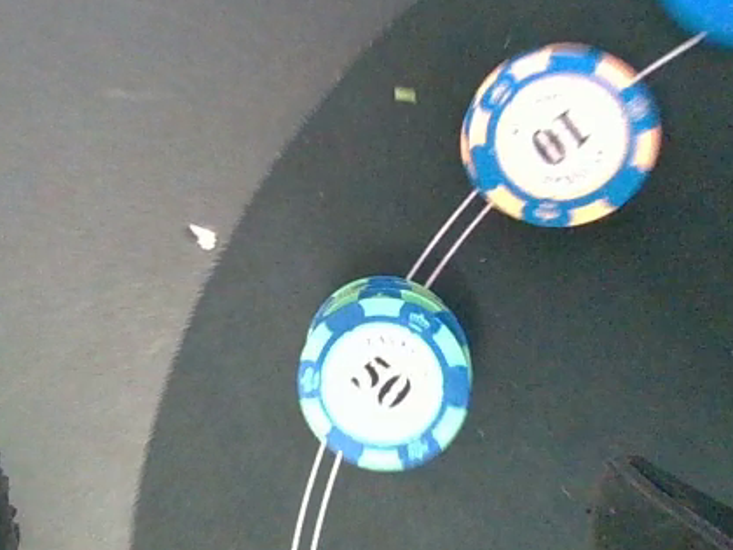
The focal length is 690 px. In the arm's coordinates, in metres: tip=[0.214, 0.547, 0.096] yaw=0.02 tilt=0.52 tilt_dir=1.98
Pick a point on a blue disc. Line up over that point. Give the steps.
Blue disc: pixel (383, 385)
Going straight down, the gripper lands at: (359, 407)
Error right in the picture ~ 0.006 m
Error up in the picture ~ 0.005 m
Picture right, in the arm's axes = (cos(yaw), sin(yaw)) = (cos(0.02), sin(0.02)) = (1.000, 0.020)
Picture up, in the arm's axes = (-sin(yaw), cos(yaw)) = (-0.020, 1.000)
Move = error right * picture right + error up * picture up = 0.006 * (1.000, 0.020) + 0.005 * (-0.020, 1.000) = (0.006, 0.005) m
Target = tip + move = (0.214, 0.547) + (0.006, 0.005) = (0.220, 0.552) m
Length of the move = sqrt(0.006**2 + 0.005**2) = 0.008 m
Lined up before moving (within 0.02 m)? 0.008 < 0.02, so yes
